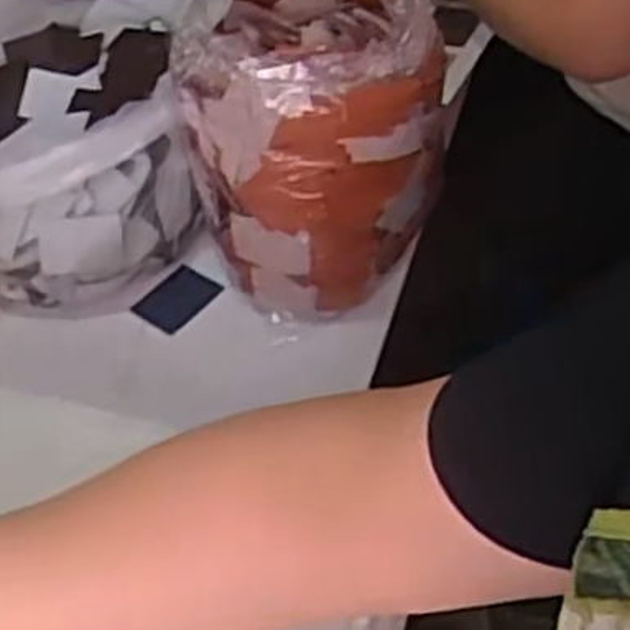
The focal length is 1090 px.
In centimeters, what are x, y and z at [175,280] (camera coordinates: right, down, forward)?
(-11.6, -2.9, 90.4)

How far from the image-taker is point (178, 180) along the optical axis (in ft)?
2.855

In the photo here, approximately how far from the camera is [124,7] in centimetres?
100.7

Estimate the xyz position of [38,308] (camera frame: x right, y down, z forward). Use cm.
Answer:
(-22.2, -0.5, 87.0)

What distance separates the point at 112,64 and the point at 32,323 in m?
0.232

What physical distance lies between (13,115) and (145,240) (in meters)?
0.176

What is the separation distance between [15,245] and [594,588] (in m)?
0.625

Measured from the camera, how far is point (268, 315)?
0.880 metres

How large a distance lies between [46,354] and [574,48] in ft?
1.578

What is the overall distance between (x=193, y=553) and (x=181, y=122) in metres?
0.452

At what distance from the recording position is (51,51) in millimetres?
915

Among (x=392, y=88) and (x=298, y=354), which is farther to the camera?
(x=298, y=354)

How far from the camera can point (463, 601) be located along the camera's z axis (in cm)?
45.5

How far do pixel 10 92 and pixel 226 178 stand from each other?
0.778 feet

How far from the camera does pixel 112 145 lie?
83.8 centimetres

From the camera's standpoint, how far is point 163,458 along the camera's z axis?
509 millimetres

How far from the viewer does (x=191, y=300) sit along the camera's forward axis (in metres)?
0.896

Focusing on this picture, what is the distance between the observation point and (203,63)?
773 mm

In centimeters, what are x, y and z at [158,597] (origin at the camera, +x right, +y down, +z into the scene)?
(-6.7, 12.1, 47.6)
